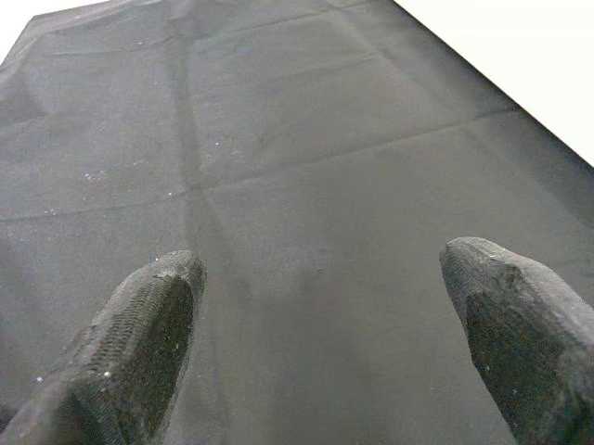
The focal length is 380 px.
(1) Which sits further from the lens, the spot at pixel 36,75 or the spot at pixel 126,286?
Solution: the spot at pixel 36,75
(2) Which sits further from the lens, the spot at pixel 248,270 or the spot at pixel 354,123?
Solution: the spot at pixel 354,123
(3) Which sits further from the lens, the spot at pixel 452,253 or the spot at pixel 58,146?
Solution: the spot at pixel 58,146
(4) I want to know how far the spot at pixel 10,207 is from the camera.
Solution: ~259 mm
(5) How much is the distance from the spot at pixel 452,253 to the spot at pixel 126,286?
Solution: ~75 mm
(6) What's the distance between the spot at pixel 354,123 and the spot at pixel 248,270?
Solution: ~140 mm
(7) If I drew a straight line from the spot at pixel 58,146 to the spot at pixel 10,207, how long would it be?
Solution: ~62 mm
